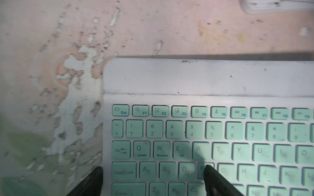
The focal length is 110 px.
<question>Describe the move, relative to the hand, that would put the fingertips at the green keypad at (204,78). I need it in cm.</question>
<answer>4.1 cm right, 6.3 cm up and 2.8 cm forward.</answer>
